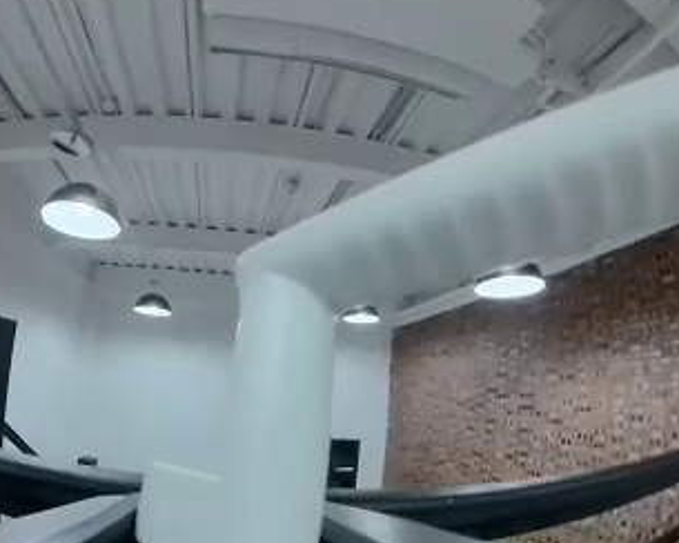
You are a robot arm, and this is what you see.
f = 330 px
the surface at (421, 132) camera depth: 2.73 m
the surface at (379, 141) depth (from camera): 2.80 m
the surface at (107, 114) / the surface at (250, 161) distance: 1.18 m
